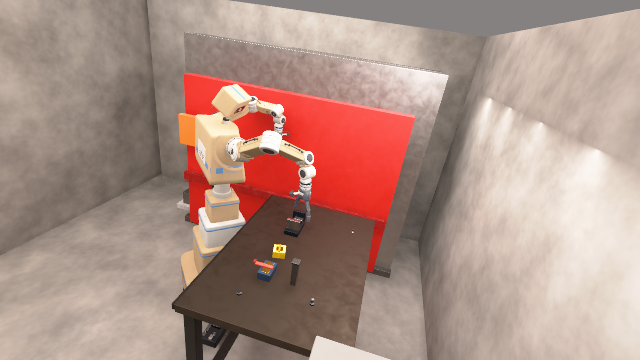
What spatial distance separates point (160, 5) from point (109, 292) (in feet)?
8.63

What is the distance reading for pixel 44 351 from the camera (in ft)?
5.59

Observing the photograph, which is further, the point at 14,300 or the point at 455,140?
the point at 455,140

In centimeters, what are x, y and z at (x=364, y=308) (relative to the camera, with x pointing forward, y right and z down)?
(231.0, 33.9, 98.0)

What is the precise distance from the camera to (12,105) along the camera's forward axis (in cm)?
213.6

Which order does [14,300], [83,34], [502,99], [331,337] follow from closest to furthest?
1. [331,337]
2. [502,99]
3. [14,300]
4. [83,34]

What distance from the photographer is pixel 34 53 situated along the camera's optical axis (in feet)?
7.19

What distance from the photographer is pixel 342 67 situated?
2135mm

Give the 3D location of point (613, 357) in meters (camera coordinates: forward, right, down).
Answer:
(0.687, 0.665, 0.402)

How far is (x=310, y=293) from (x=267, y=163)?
1.30 meters

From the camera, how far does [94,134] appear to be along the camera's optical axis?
9.162 feet

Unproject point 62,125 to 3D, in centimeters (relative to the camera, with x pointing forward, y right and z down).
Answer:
(249.8, -212.2, -44.9)

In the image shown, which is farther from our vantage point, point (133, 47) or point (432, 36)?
point (133, 47)

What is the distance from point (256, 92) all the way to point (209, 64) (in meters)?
0.52

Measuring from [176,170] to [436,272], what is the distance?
3077 mm

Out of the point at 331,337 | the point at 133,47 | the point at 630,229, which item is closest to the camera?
the point at 630,229

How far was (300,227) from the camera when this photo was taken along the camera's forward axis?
1707mm

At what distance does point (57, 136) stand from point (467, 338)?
323.7 cm

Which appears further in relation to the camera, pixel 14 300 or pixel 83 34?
pixel 83 34

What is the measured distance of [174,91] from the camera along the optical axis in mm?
3277

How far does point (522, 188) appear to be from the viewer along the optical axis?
4.199ft

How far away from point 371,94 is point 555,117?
119.1cm

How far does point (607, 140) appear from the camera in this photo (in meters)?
0.86
